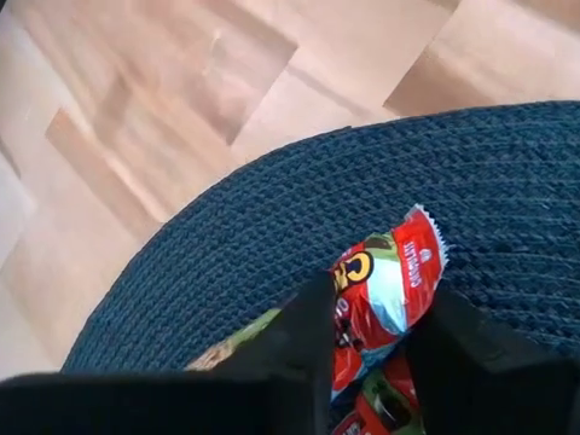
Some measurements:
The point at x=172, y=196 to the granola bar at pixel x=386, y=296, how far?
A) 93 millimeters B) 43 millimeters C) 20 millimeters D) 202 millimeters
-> A)
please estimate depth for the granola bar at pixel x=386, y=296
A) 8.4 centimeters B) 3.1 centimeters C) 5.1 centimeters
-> A)
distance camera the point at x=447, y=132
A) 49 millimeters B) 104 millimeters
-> B)
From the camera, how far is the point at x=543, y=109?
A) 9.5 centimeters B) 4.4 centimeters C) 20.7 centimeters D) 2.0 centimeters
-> A)
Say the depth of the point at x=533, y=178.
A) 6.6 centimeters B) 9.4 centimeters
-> B)
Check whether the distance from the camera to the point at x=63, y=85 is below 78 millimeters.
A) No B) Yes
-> A)
